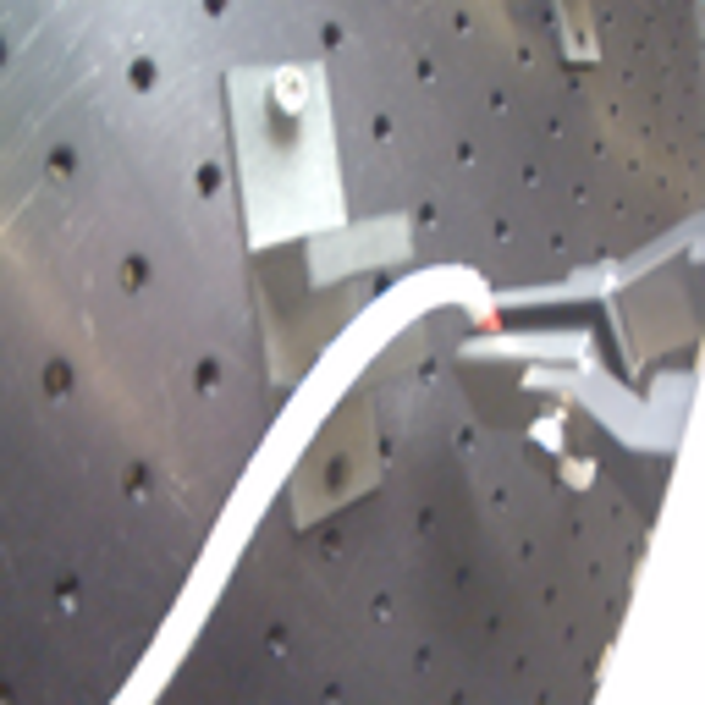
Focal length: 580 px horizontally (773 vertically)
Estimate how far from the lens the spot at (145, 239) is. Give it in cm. Estimated at 11.8 cm.
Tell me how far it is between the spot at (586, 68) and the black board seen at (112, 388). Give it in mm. My estimate is 210 mm.
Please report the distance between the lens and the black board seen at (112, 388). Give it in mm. That's 114 mm.
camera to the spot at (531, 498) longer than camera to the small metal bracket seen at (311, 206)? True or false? true
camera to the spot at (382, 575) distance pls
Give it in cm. About 15.8 cm from the camera.
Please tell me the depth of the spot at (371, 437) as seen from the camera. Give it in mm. 151 mm or so.
